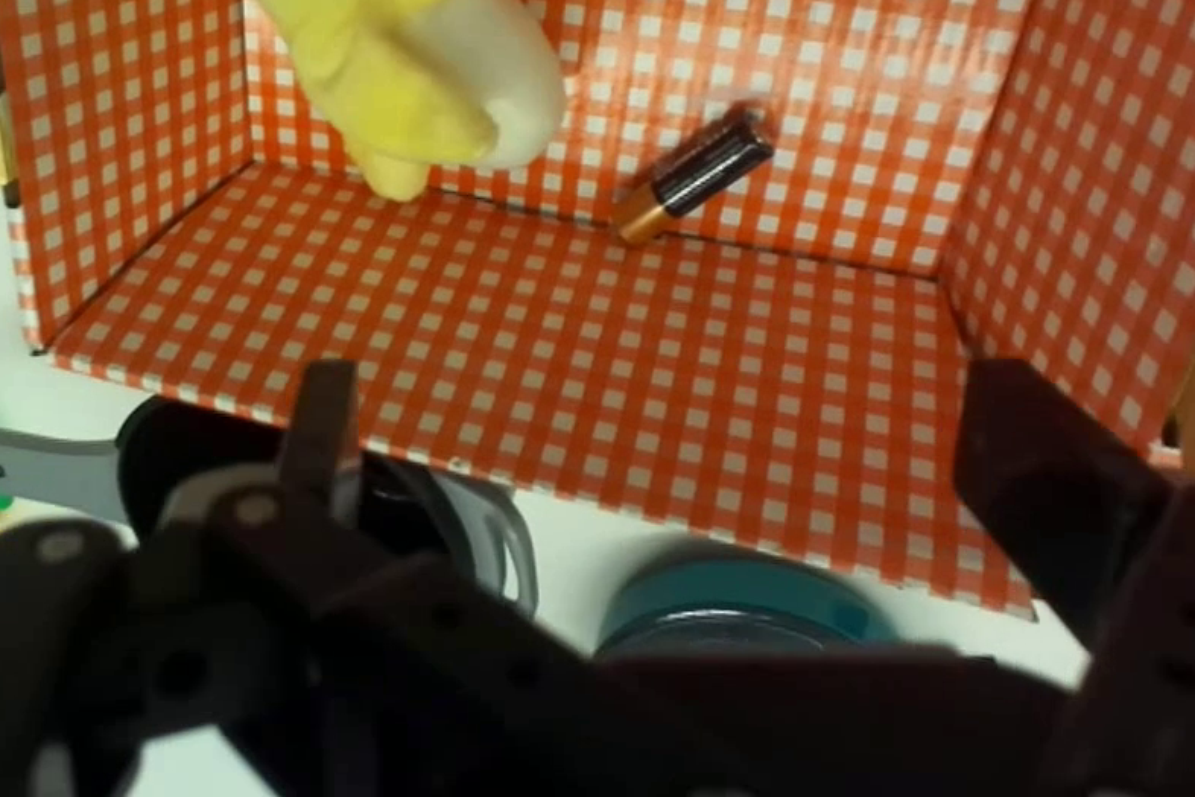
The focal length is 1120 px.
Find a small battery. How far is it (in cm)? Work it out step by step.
Position in the image: (700, 177)
Endpoints: (611, 227), (762, 125)
Span in pixels = √((762 - 611)² + (227 - 125)²) = 182 px
Real span ≈ 5.1 cm
Distance = focal length · real span / span in pixels = 1120 · 5.1 / 182 = 31.4 cm
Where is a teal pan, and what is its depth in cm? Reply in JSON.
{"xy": [744, 603], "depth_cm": 37.4}
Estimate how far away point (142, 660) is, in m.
0.11
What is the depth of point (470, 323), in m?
0.31
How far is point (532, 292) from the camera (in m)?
0.32
